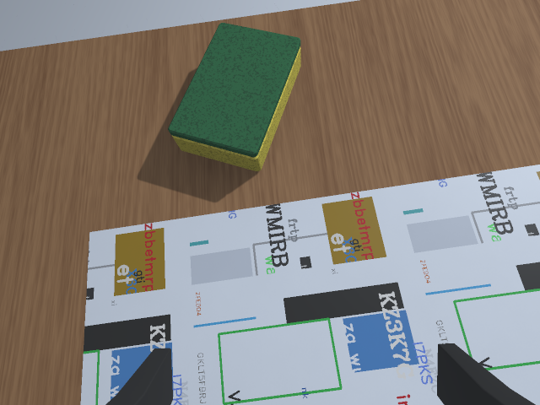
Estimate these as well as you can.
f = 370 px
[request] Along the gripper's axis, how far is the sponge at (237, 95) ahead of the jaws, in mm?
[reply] About 120mm along the axis.
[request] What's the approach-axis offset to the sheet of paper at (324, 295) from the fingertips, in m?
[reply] The sheet of paper at (324, 295): 0.088m.
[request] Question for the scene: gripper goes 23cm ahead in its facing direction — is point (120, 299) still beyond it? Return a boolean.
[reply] False
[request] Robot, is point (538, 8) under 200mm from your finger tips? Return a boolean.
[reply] False
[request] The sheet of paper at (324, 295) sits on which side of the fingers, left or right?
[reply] Going by the photo, right.
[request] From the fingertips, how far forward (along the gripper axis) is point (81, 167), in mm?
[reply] Approx. 139mm.
